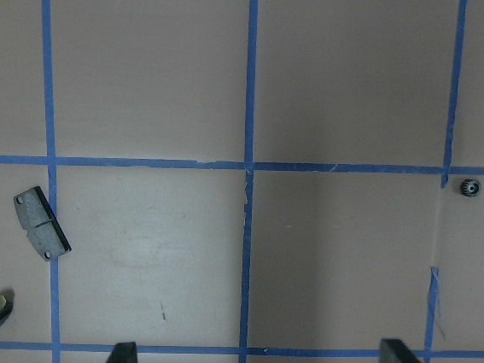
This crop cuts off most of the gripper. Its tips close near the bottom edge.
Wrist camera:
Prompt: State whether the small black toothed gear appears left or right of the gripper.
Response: To reach the small black toothed gear, the hand has to go right.

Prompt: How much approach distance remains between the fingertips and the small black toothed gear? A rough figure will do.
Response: Along the tool axis, the small black toothed gear sits beyond the tool tip by 0.33 metres.

